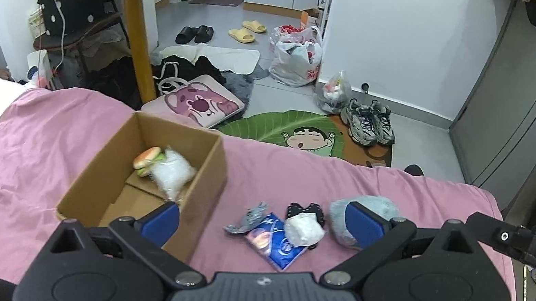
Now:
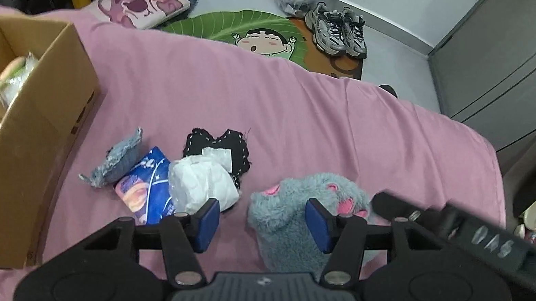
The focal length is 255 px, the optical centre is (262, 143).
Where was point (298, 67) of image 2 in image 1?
[346, 162]
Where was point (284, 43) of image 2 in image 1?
[325, 138]
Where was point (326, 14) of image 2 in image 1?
[358, 109]
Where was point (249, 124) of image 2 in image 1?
[322, 199]
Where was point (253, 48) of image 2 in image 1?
[300, 144]
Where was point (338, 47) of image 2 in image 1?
[370, 138]
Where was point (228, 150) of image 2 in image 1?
[314, 214]
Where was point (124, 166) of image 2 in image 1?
[258, 221]
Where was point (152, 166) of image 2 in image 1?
[271, 222]
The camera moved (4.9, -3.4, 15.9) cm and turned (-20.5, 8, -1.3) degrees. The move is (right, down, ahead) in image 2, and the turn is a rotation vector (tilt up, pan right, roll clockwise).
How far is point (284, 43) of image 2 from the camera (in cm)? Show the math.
Match in image 1: (325, 138)
Lens distortion: too large to triangulate
Depth: about 90.4 cm
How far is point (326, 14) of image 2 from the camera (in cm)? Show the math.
Match in image 1: (358, 109)
Lens distortion: too large to triangulate
Depth: about 85.6 cm
